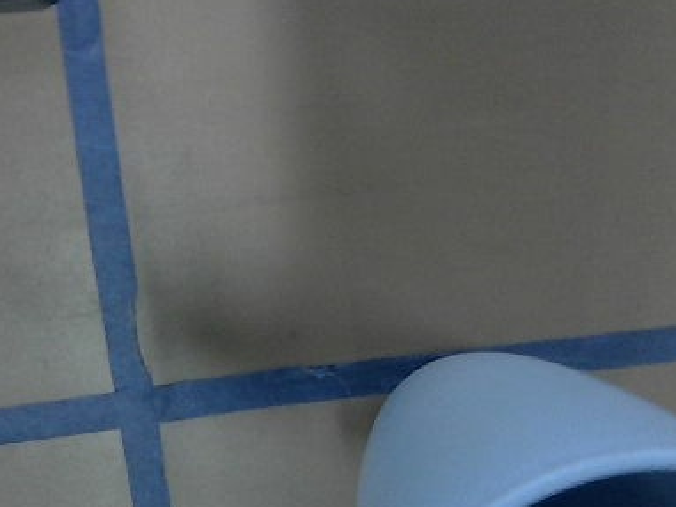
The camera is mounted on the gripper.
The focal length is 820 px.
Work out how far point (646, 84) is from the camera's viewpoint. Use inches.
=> 8.5
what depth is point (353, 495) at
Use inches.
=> 8.8
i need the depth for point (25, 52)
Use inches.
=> 7.8
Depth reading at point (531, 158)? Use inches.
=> 8.5
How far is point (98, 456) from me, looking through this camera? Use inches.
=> 8.4
